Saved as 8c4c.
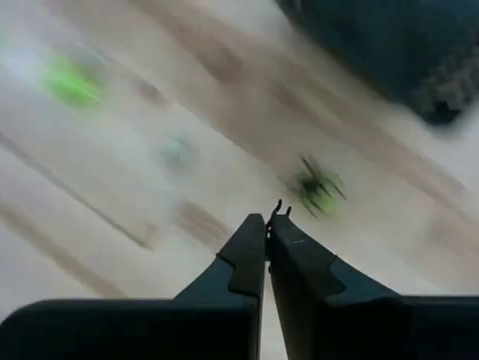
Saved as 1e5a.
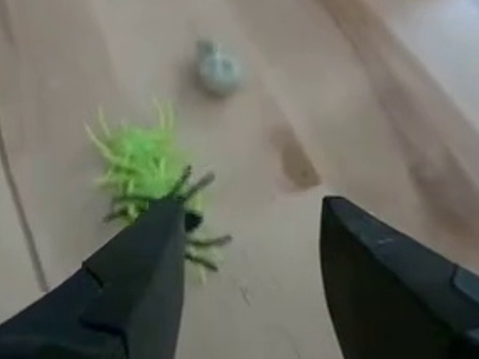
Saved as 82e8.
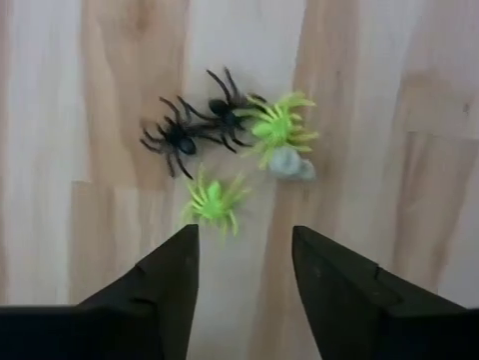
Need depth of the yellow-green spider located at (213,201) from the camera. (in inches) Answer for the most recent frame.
5.5 inches.
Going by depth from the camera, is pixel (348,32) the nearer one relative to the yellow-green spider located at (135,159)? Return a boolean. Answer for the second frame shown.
False
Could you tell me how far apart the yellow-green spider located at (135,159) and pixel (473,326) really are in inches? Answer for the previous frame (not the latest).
4.6 inches.
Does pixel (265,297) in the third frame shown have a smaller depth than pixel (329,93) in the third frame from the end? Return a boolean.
True
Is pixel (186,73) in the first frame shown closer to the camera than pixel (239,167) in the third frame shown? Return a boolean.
False
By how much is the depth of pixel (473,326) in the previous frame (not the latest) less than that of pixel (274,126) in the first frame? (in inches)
5.0 inches.
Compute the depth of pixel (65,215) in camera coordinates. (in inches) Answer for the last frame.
5.2 inches.
